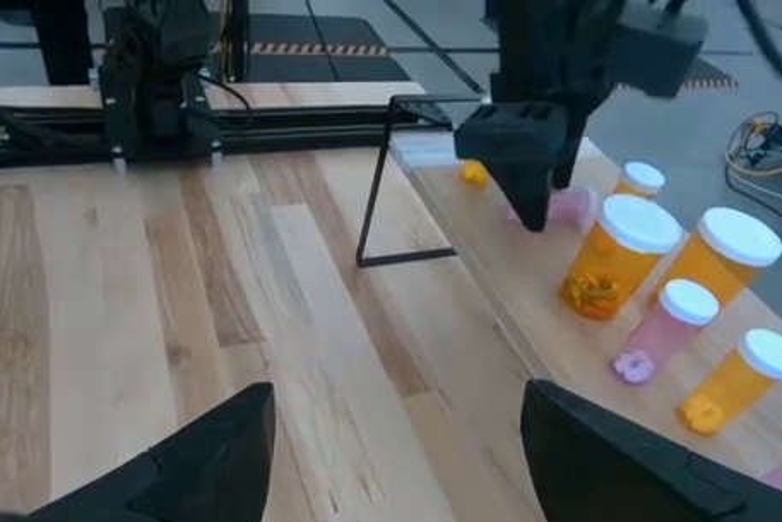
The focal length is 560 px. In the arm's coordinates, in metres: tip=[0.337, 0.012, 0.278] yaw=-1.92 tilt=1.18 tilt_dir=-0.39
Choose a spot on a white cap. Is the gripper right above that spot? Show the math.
White cap: at (736, 233)
Spot straight below the gripper: below the picture
Gap right in the picture ≈ 0.223 m
Gap up in the picture ≈ 0.197 m
Picture right, in the arm's axes = (cos(yaw), sin(yaw)) = (cos(-1.92), sin(-1.92)) = (-0.342, -0.940)
Picture up, in the arm's axes = (-sin(yaw), cos(yaw)) = (0.940, -0.342)
Move = gap right · picture right + gap up · picture up = 0.223 · (-0.342, -0.940) + 0.197 · (0.940, -0.342) = (0.109, -0.277) m
Target = tip + move = (0.337, 0.012) + (0.109, -0.277) = (0.446, -0.265) m
Distance to move = √(0.109² + (-0.277)²) = 0.298 m
Lined up (within 0.02 m)? 0.298 ≥ 0.02, so no
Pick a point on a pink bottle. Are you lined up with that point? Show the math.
Pink bottle: at (687, 308)
Spot straight below the gripper: below the picture
Gap right in the picture ≈ 0.166 m
Gap up in the picture ≈ 0.133 m
Picture right, in the arm's axes = (cos(yaw), sin(yaw)) = (cos(-1.92), sin(-1.92)) = (-0.342, -0.940)
Picture up, in the arm's axes = (-sin(yaw), cos(yaw)) = (0.940, -0.342)
Move = gap right · picture right + gap up · picture up = 0.166 · (-0.342, -0.940) + 0.133 · (0.940, -0.342) = (0.068, -0.202) m
Target = tip + move = (0.337, 0.012) + (0.068, -0.202) = (0.405, -0.190) m
Distance to move = √(0.068² + (-0.202)²) = 0.213 m
Lined up (within 0.02 m)? 0.213 ≥ 0.02, so no
